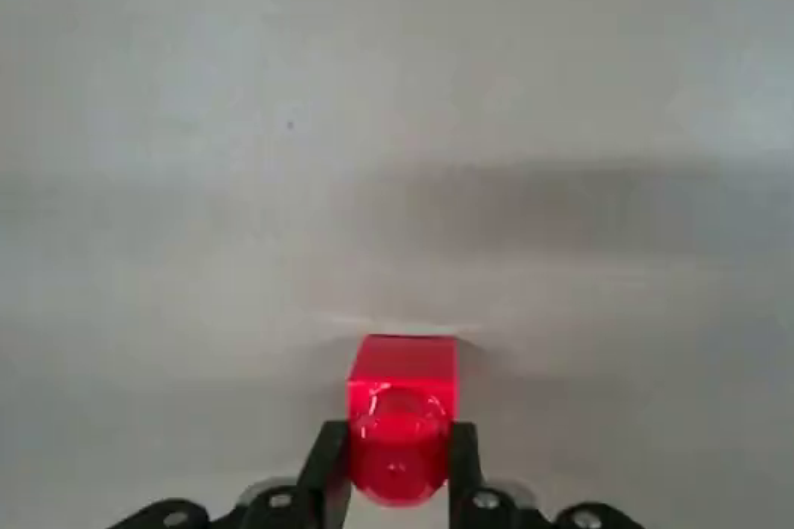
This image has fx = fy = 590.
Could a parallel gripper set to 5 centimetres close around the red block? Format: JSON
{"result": true}

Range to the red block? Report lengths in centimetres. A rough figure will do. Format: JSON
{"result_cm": 16}

